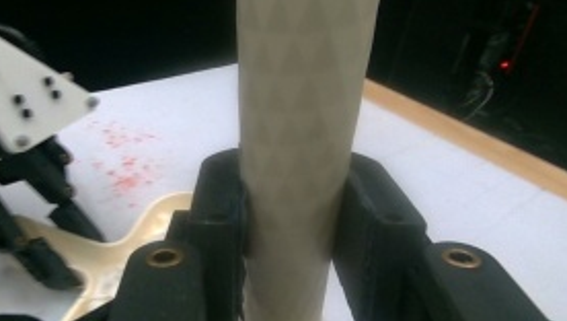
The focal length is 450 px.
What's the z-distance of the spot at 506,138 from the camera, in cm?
192.4 centimeters from the camera.
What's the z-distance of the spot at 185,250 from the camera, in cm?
7.2 centimeters from the camera.
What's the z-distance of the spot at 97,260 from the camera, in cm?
28.2 centimeters from the camera.
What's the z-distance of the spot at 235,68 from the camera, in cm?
61.3 centimeters from the camera.
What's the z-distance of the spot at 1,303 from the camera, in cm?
25.3 centimeters from the camera.
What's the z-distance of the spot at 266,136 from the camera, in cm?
8.1 centimeters from the camera.
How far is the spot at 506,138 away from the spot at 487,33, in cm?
Around 44.6 centimeters.
